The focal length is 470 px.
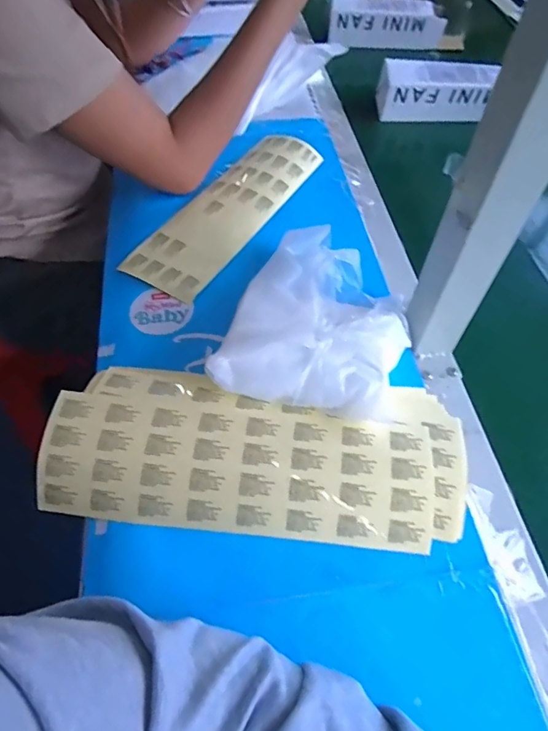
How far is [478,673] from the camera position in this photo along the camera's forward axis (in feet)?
1.000

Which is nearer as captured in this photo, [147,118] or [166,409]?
[166,409]

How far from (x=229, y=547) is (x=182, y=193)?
16.42 inches

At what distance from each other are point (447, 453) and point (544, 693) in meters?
0.159

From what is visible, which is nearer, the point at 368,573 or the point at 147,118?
the point at 368,573

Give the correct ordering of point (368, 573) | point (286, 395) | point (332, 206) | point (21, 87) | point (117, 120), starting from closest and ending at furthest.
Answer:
point (368, 573) < point (286, 395) < point (21, 87) < point (117, 120) < point (332, 206)

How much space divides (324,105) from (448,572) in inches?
26.51

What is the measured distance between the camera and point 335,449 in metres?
0.359

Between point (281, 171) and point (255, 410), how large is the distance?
35.6 centimetres

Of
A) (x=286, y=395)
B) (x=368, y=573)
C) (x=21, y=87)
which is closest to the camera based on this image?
(x=368, y=573)

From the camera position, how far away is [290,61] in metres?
0.743

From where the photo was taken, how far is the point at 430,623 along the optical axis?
320 mm

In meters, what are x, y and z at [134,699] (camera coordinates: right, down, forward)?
(-0.060, 0.145, 0.203)

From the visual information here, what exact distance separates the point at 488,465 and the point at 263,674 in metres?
0.250

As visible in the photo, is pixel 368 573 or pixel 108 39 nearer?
pixel 368 573

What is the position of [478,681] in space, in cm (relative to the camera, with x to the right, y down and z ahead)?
(13.2, 20.4, 30.3)

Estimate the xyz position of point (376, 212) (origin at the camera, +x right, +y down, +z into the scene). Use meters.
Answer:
(0.126, -0.189, 0.577)

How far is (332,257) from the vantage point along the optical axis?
47.5 centimetres

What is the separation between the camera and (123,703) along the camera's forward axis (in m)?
0.199

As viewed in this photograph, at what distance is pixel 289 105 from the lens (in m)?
0.703

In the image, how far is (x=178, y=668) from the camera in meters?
0.222

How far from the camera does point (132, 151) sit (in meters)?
0.509

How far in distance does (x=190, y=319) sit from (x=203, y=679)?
31.5cm
